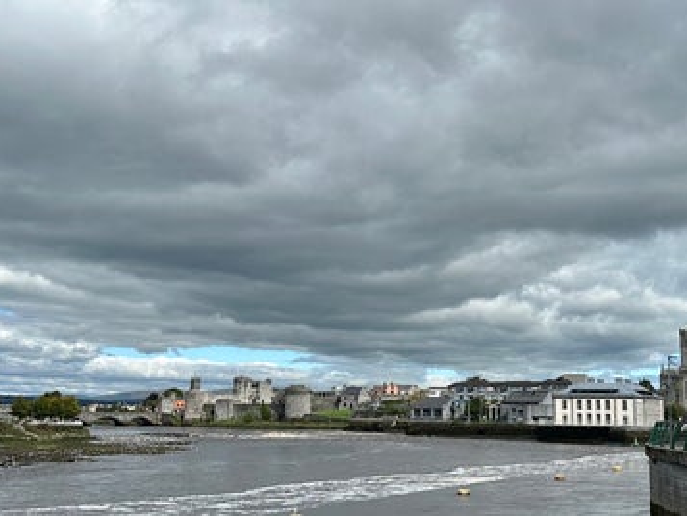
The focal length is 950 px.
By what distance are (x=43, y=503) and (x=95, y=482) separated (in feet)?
50.5

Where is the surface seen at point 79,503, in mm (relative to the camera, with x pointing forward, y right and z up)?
(49901, -13166, -12372)

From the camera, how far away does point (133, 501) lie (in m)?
50.5

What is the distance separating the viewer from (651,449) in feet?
120

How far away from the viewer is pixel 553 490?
5332cm

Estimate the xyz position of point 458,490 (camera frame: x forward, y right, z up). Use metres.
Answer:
(52.89, 6.46, -12.95)

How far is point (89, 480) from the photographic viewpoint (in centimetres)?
6713

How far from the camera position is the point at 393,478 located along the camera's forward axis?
2567 inches

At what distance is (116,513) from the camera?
44.5 meters

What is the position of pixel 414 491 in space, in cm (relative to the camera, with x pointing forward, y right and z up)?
(5339, 402, -1311)

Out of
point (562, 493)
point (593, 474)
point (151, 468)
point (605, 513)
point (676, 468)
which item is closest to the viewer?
point (676, 468)

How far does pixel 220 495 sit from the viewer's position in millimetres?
53641

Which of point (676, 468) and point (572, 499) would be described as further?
point (572, 499)

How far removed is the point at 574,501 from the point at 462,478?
19.2 m

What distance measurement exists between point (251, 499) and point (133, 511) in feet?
24.6

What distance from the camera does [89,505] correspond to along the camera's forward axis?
1922 inches

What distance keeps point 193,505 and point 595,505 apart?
1949cm

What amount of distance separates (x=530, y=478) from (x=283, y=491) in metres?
17.9

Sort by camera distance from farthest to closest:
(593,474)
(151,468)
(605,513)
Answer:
(151,468) > (593,474) > (605,513)

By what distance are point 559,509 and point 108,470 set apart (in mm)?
45727

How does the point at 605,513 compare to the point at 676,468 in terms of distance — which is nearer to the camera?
the point at 676,468

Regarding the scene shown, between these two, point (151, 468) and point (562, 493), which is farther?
point (151, 468)

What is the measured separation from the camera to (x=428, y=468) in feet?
250
